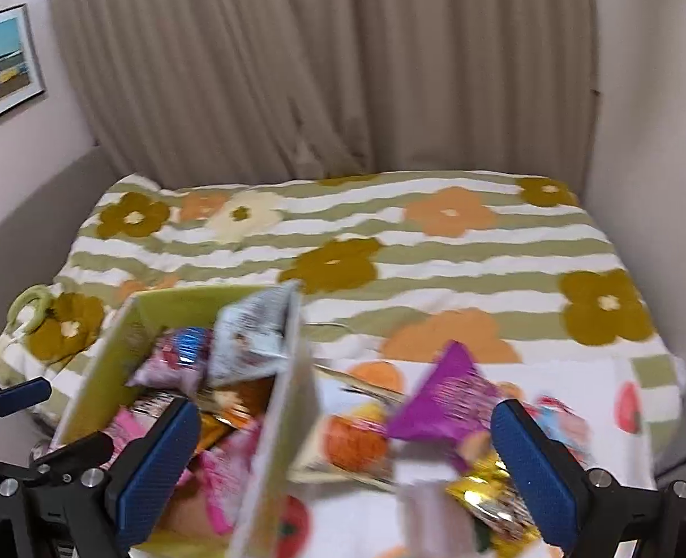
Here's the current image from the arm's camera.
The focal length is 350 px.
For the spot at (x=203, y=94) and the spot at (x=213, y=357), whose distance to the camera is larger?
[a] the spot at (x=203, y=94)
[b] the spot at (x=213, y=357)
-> [a]
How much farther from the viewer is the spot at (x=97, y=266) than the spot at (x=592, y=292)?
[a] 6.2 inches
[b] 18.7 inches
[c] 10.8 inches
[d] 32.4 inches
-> [c]
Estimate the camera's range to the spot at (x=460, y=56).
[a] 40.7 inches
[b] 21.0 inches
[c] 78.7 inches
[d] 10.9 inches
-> [a]
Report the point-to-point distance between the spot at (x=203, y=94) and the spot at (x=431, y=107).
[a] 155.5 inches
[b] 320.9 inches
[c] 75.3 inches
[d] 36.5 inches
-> [d]
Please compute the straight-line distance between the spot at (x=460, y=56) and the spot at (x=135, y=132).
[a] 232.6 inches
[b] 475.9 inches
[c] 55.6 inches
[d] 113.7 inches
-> [c]
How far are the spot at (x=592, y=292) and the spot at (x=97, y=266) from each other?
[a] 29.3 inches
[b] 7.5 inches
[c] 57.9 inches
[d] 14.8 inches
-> [c]
